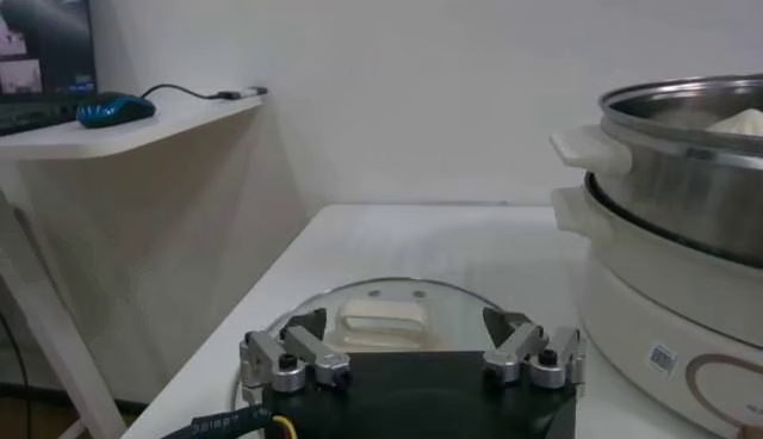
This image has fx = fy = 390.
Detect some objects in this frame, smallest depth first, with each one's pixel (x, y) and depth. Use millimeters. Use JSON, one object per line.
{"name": "glass pot lid", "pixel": [378, 314], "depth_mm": 341}
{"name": "blue computer mouse", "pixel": [107, 109], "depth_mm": 472}
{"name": "black monitor", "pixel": [47, 55], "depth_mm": 710}

